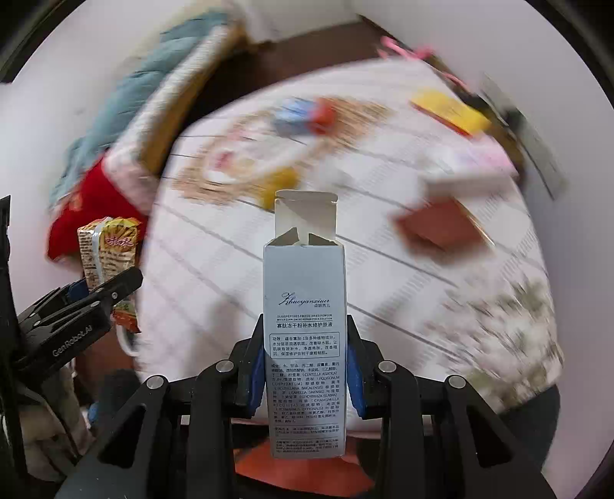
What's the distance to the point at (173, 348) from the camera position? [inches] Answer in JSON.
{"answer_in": 10.4}
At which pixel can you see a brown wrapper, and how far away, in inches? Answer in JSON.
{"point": [441, 227], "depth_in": 7.1}
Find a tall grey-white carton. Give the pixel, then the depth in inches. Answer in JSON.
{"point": [305, 326], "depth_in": 3.7}
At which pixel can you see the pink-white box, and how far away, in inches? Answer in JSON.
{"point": [472, 169], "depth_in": 6.6}
